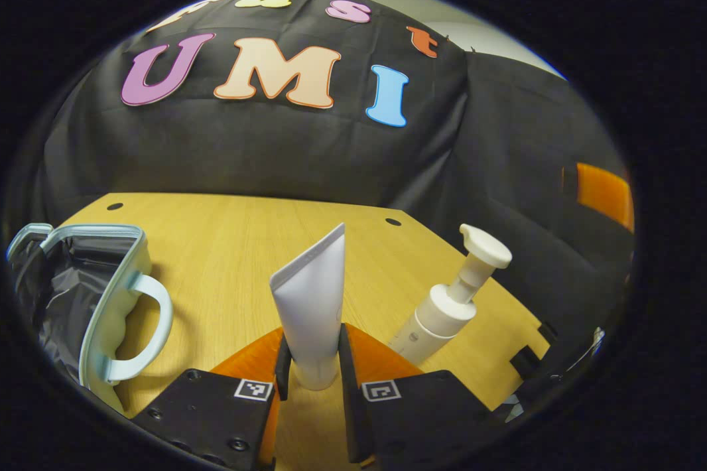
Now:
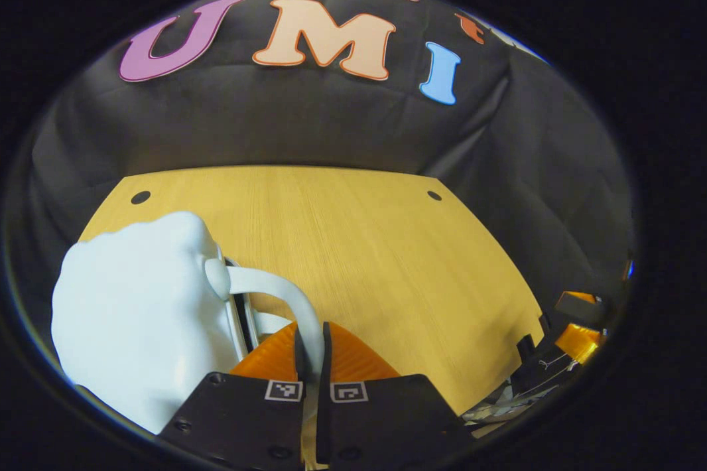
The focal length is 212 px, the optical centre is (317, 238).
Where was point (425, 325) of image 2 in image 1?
hidden
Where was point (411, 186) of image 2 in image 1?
[368, 215]
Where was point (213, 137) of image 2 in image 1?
[182, 164]
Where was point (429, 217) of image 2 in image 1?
[385, 239]
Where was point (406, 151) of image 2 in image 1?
[361, 179]
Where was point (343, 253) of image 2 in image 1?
[260, 258]
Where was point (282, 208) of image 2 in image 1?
[221, 222]
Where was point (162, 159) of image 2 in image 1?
[141, 180]
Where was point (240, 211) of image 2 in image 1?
[184, 221]
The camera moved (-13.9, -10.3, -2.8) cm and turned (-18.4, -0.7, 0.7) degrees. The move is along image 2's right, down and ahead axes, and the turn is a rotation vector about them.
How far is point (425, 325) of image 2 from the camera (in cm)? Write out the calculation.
Match in image 1: hidden, so can't triangulate
Depth by eye ≈ 28.8 cm
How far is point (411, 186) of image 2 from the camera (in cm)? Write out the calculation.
Match in image 1: (368, 215)
Lens distortion: too large to triangulate
Depth by eye ≈ 62.5 cm
